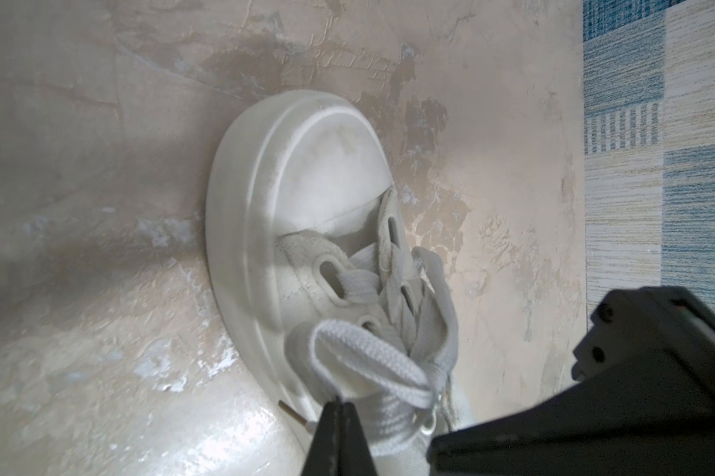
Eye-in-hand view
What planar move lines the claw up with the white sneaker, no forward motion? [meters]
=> The move is 0.001 m right and 0.026 m up.
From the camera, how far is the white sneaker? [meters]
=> About 0.094 m from the camera.
